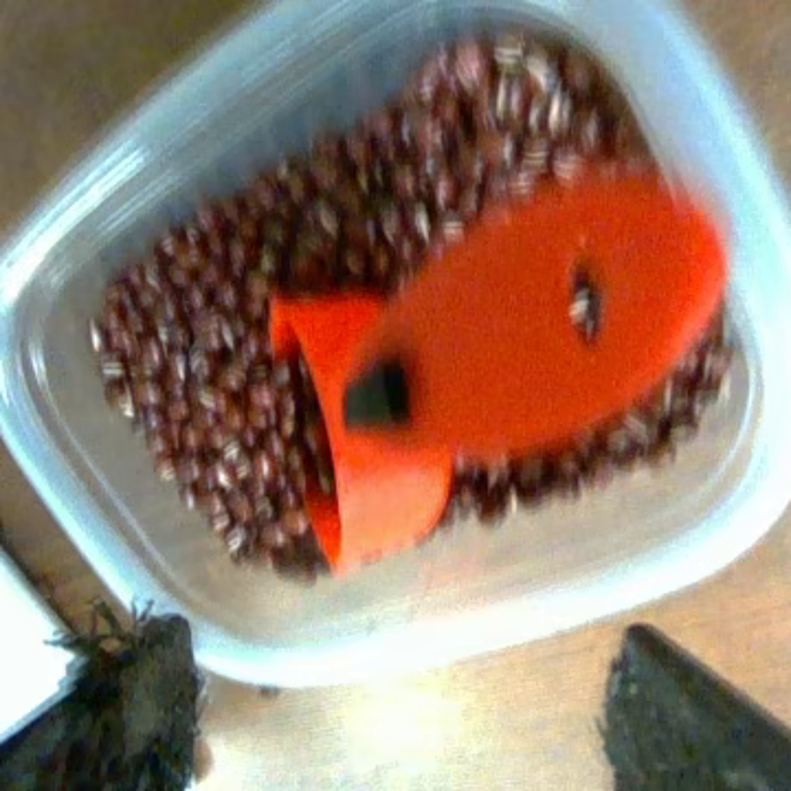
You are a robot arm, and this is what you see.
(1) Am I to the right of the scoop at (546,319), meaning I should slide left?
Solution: no
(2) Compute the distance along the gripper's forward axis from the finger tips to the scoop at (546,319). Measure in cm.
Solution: 4.0cm in the pointing direction.
